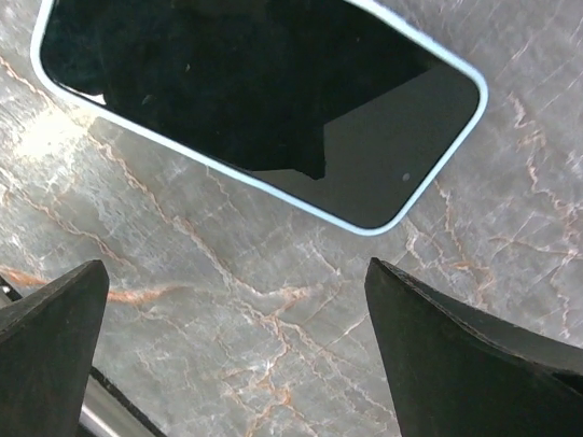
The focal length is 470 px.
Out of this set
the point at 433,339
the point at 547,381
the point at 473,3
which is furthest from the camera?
the point at 473,3

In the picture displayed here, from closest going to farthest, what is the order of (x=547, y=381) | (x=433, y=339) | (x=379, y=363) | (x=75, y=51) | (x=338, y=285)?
(x=547, y=381) < (x=433, y=339) < (x=75, y=51) < (x=338, y=285) < (x=379, y=363)

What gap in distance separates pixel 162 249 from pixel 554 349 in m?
0.15

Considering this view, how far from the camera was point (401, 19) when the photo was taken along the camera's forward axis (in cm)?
16.7

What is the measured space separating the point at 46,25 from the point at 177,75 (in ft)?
0.15

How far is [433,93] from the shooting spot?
0.588 ft

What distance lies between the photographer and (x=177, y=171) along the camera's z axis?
7.22 inches

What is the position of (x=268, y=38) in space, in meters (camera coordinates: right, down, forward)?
(-0.008, -0.062, 0.159)

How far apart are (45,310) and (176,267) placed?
4.30 inches

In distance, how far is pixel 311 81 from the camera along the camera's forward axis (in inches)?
6.67

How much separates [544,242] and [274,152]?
140mm

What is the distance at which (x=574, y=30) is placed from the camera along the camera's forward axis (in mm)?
180

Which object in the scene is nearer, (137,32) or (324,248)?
(137,32)

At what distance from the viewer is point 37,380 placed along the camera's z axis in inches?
3.69

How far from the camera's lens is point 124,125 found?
16.7 centimetres

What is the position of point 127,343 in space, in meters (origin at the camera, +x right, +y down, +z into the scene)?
(-0.083, 0.063, 0.226)

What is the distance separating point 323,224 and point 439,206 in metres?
0.05

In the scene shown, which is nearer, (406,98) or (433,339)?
(433,339)

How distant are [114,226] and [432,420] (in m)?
0.14

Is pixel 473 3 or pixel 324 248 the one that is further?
pixel 324 248

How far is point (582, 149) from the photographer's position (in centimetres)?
20.7

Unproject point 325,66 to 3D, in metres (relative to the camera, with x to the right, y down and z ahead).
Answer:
(0.012, -0.054, 0.167)

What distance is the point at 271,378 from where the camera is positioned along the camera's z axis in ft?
0.83
